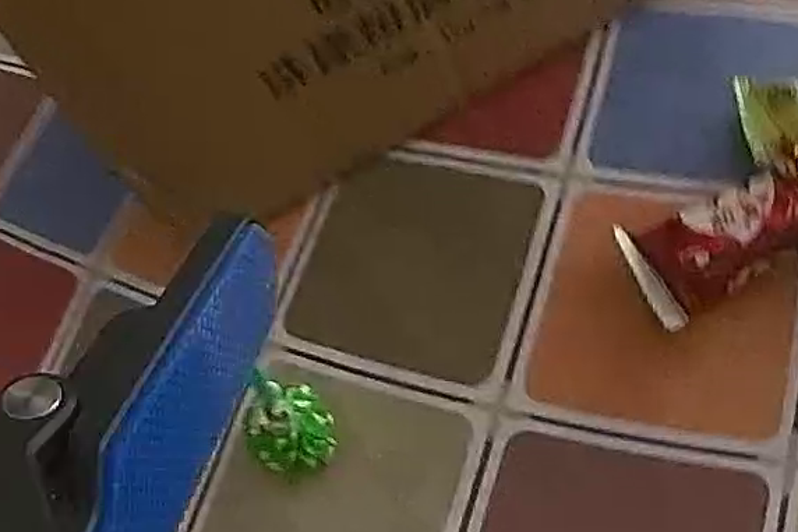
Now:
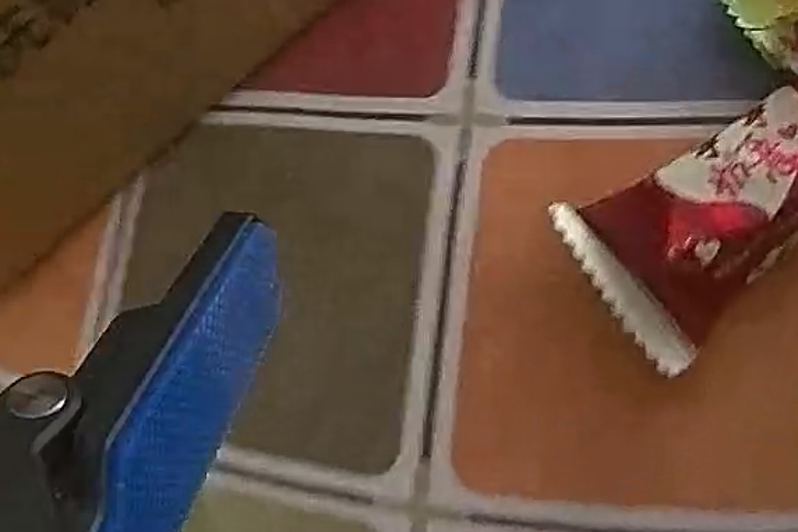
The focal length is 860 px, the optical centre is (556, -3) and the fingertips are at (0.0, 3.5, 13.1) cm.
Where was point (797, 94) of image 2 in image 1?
[772, 179]
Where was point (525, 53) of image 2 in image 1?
[609, 139]
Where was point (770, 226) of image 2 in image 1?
[743, 253]
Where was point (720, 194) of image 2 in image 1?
[715, 230]
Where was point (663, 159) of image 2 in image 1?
[685, 208]
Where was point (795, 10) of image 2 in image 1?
[786, 133]
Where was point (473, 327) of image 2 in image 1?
[552, 300]
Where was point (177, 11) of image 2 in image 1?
[393, 79]
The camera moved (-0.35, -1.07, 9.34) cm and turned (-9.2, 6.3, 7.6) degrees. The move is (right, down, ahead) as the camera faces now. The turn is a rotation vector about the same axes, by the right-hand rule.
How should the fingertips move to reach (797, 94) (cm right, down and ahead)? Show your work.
Match in image 1: (772, 179)
Lens distortion: small
Corrected for the turn = (772, 179) rotated by (9.2, -6.3, -7.6) degrees = (683, 14)
Disparity in x = 683 - 797 = -114 px
Pixels from centre = 683 - 556 = 127 px
Depth = (focal length × move right - pixels from centre × move ahead) / disparity = (860 × (-0.35) - 127 × 9.34) / (-114) = (-301 - 1186.18) / (-114) = -1487.18 / (-114) = 13.0 cm
Right of the camera = (x - centre x) × depth / focal length = (797 - 556) × 13.0 / 860 = 3.6 cm
Down from the camera = (y - centre y) × depth / focal length = (94 - (-3)) × 13.0 / 860 = 1.5 cm
Offset = (right, down, depth) - fingertips = (3.6, 1.5, 13.0) - (0.0, 3.5, 13.1) = (3.6, -2.0, -0.1) cm
Would the fingertips close on that exact spot? no
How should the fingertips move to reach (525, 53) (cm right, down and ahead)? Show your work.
Match in image 1: (609, 139)
Lens distortion: small
Corrected for the turn = (609, 139) rotated by (9.2, -6.3, -7.6) degrees = (523, -2)
Disparity in y = -2 - 53 = -55 px
Pixels from centre = -2 - (-3) = 1 px
Depth = (focal length × move down - pixels from centre × move ahead) / disparity = (860 × (-1.07) - 1 × 9.34) / (-55) = (-920.2 - 9.34) / (-55) = -929.54 / (-55) = 16.9 cm
Right of the camera = (x - centre x) × depth / focal length = (525 - 556) × 16.9 / 860 = -0.6 cm
Down from the camera = (y - centre y) × depth / focal length = (53 - (-3)) × 16.9 / 860 = 1.1 cm
Offset = (right, down, depth) - fingertips = (-0.6, 1.1, 16.9) - (0.0, 3.5, 13.1) = (-0.6, -2.4, 3.8) cm
Would the fingertips close on that exact spot? no
